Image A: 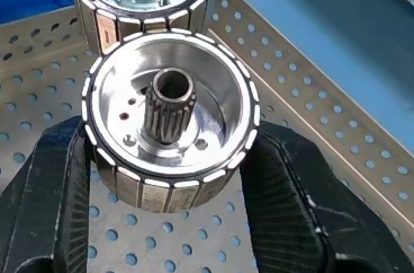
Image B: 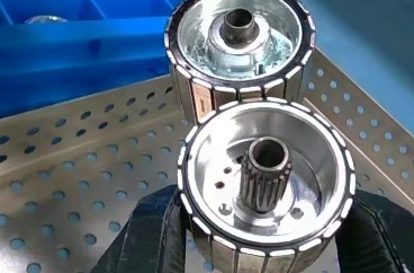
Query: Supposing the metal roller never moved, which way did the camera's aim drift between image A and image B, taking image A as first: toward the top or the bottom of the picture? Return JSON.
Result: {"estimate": "the top"}
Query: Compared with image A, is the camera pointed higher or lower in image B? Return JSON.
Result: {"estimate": "higher"}
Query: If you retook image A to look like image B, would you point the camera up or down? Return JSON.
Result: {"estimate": "up"}
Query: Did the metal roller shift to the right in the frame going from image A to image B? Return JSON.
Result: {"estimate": "yes"}
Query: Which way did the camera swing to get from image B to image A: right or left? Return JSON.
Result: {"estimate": "right"}
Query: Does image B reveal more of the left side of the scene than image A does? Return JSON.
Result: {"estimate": "yes"}
